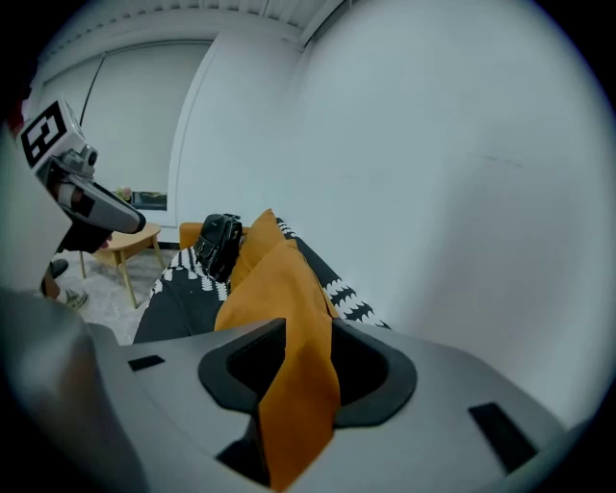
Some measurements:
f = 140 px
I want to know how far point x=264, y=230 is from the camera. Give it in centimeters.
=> Around 64.4 cm.
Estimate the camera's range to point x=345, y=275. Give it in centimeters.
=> 40.4 cm, roughly.
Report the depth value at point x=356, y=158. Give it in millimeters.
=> Maybe 378 mm.
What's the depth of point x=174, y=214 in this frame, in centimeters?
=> Depth: 117.3 cm.
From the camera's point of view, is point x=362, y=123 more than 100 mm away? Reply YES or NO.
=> YES
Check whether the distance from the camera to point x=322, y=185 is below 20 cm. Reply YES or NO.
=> NO
